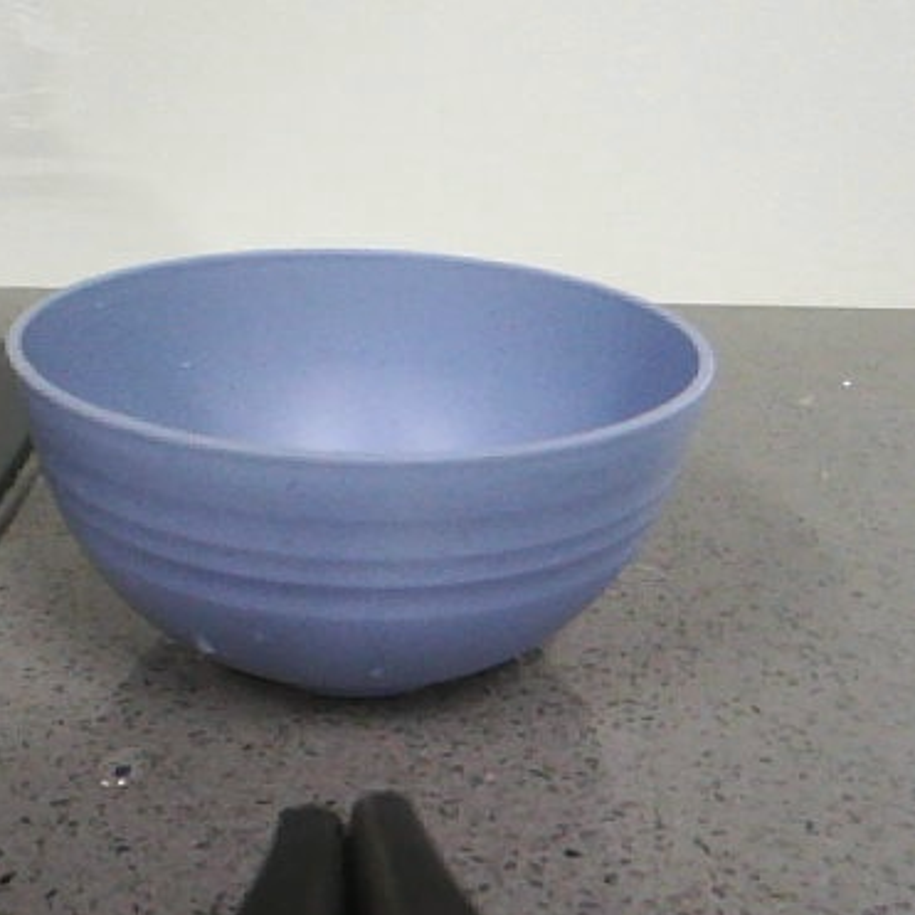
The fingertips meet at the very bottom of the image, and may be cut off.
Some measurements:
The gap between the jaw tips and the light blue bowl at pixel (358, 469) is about 0.092 meters.
